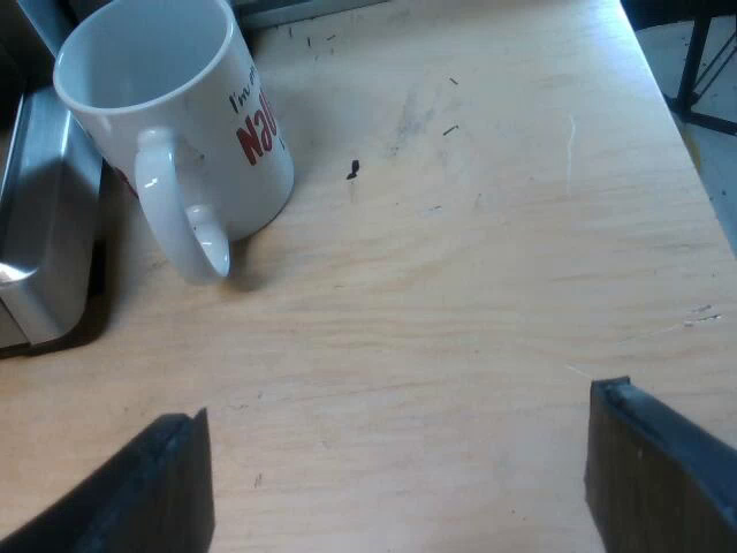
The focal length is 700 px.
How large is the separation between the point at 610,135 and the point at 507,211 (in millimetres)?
68

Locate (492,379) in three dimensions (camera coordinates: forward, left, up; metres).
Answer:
(0.293, -0.047, -0.038)

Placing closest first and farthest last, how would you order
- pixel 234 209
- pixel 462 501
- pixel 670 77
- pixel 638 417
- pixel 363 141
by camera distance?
pixel 638 417 < pixel 462 501 < pixel 234 209 < pixel 363 141 < pixel 670 77

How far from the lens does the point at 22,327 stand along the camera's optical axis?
32.1 centimetres

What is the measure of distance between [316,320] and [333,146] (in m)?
0.109

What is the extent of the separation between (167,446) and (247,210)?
9.90 inches

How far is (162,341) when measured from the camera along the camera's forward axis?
0.333 m

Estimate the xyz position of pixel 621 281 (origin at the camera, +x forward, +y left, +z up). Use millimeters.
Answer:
(306, -105, 3)

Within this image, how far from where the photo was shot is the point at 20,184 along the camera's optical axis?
0.328 m

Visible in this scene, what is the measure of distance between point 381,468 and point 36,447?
0.514ft

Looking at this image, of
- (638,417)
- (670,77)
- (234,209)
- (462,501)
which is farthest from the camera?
(670,77)

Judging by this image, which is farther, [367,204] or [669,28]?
[669,28]

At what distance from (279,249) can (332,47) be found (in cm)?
14.8

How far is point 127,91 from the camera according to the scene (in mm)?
339

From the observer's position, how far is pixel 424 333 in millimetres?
310

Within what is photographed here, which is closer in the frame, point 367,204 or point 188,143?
point 188,143

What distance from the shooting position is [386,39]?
42.1cm

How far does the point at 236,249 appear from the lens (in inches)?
13.99

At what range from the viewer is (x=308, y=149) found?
384mm

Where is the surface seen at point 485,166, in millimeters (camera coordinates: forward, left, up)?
(355, -54, 62)

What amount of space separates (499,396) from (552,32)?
0.224 m

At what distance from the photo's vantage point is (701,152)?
49.32 inches

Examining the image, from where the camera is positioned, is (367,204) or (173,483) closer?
(173,483)
